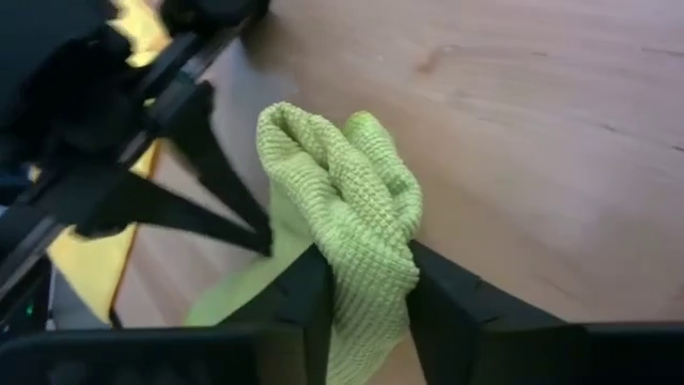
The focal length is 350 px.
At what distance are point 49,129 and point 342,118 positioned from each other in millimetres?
104

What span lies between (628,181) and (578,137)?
0.64 inches

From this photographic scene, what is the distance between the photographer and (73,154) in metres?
0.122

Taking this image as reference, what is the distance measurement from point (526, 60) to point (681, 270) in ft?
0.218

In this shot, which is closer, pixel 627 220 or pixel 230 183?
pixel 627 220

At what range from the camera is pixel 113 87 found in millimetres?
122

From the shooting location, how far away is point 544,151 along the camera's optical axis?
100mm

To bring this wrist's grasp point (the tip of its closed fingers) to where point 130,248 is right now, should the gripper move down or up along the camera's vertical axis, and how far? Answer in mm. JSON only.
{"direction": "down", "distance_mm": 33}

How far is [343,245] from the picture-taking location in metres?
0.091

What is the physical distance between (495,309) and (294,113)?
8.8 centimetres

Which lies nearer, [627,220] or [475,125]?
[627,220]

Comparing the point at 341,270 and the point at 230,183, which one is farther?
the point at 230,183

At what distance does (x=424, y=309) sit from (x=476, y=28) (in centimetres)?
8.9

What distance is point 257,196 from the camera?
0.186 meters

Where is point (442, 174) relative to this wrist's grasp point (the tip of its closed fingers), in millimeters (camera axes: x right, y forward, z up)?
(25, 10, 24)

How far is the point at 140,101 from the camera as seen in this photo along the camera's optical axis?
13.3cm

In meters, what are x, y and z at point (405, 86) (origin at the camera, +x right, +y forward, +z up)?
(0.024, 0.129, 0.039)

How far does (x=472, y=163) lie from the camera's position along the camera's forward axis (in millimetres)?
113

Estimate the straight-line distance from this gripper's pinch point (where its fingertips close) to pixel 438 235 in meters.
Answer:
0.027

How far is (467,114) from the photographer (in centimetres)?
11.4

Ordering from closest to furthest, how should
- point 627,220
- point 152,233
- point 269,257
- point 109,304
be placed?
point 627,220, point 269,257, point 152,233, point 109,304

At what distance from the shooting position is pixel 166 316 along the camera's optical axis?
0.261 metres

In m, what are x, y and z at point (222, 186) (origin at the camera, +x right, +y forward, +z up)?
(-0.051, 0.151, 0.002)

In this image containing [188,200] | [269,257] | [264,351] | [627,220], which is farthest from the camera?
[269,257]

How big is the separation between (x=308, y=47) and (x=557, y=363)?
153 millimetres

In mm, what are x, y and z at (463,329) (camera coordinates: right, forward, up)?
(23, 64, -26)

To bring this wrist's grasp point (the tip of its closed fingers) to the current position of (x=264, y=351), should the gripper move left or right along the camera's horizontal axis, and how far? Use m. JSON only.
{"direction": "left", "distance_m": 0.019}
